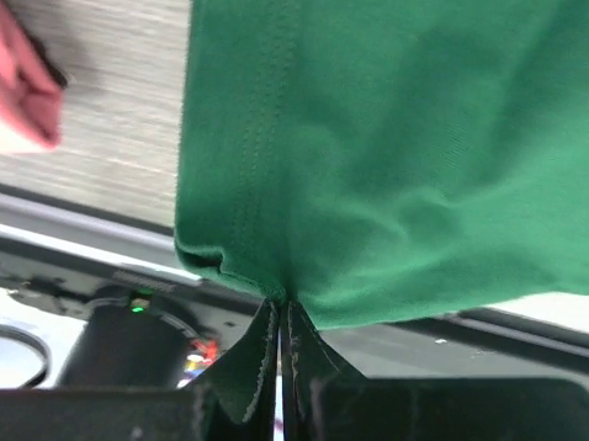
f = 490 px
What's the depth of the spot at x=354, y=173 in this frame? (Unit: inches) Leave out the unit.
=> 6.7
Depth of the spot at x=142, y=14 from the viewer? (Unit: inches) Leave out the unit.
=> 5.6
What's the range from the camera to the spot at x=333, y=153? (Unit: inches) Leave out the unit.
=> 6.5
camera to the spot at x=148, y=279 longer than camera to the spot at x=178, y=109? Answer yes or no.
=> yes
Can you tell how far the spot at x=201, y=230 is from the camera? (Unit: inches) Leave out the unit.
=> 6.1
